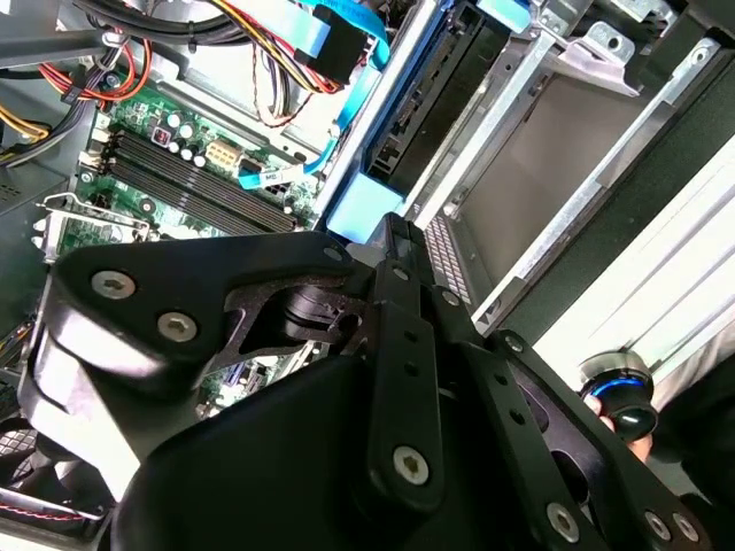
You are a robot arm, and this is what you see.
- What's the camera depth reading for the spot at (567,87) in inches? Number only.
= 10.0
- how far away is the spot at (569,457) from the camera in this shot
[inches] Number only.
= 4.0
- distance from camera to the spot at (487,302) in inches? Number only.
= 7.4
